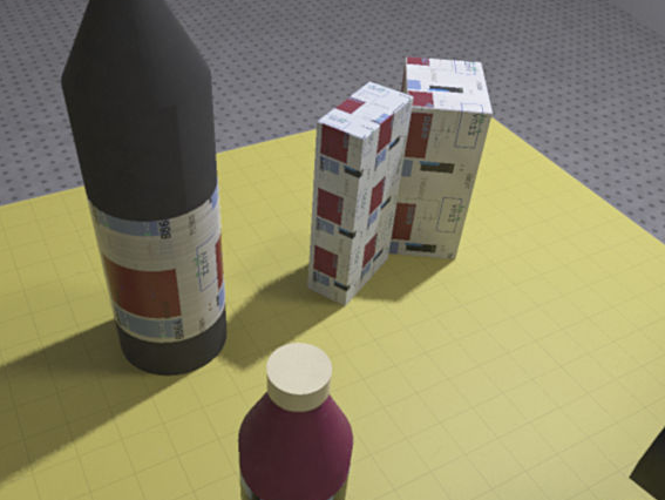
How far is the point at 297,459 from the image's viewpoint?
31.7 centimetres

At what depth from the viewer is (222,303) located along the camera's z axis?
0.53 m

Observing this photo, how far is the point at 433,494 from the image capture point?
1.528ft

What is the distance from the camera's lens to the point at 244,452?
0.33 metres

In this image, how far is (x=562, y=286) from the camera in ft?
2.09

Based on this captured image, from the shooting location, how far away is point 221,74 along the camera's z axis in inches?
112.47

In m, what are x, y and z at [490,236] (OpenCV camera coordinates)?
(0.159, -0.013, 0.687)

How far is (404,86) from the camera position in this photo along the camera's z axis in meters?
0.61

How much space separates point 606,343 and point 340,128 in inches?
11.77

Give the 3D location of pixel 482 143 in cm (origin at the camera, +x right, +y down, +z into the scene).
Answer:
(12.5, -8.8, 57.2)

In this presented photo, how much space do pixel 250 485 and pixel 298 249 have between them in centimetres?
33.7

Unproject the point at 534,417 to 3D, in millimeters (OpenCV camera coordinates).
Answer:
(156, 129, 521)

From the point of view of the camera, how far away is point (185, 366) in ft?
1.72

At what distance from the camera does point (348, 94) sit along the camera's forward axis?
2.79 m
